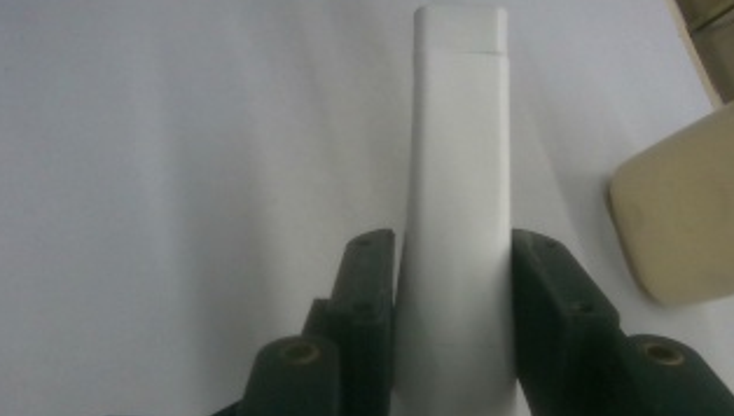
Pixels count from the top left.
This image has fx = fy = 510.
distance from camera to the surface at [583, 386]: 6.1 cm
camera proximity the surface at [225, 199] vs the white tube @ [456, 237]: the white tube @ [456, 237]
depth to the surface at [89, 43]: 15.8 cm
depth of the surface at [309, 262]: 16.5 cm
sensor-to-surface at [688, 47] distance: 46.2 cm
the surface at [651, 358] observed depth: 5.7 cm
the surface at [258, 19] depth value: 19.5 cm
